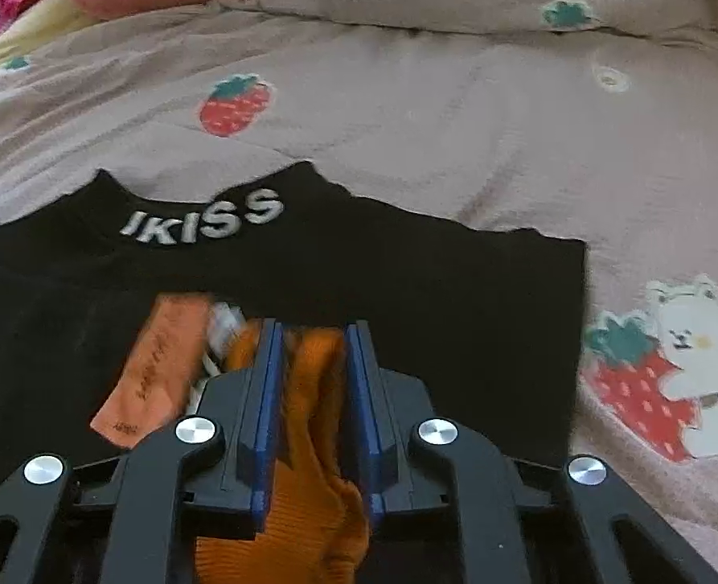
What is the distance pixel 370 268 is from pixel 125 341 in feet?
0.392

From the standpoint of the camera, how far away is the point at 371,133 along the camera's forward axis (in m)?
0.293

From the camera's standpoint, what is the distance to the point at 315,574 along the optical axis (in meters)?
0.117

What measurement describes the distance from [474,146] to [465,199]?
0.142ft

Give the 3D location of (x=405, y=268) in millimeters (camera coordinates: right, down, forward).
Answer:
(21, -10, 221)

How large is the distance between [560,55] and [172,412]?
345mm

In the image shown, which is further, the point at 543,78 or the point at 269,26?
the point at 269,26

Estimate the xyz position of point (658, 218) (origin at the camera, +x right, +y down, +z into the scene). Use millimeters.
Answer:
(161, -32, 226)

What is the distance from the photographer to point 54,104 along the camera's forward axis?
356mm

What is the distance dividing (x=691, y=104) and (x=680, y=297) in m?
0.172

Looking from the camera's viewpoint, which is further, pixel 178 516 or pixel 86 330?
pixel 86 330

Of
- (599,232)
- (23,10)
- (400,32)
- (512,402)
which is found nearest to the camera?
(512,402)

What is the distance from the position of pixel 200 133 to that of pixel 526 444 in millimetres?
284

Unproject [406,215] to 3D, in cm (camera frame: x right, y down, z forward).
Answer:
(2.4, -3.7, 24.2)

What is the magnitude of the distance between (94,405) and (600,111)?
33.1 centimetres

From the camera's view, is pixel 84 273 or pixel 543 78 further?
pixel 543 78

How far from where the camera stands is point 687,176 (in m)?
0.238

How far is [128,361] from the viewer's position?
0.671 feet

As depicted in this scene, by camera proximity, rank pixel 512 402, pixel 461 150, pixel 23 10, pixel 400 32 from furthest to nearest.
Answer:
1. pixel 23 10
2. pixel 400 32
3. pixel 461 150
4. pixel 512 402

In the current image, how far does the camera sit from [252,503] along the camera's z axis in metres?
0.070

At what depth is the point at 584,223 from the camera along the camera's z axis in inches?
9.15

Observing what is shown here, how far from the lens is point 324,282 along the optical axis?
22.4cm

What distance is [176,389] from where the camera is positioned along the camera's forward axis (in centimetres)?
19.4
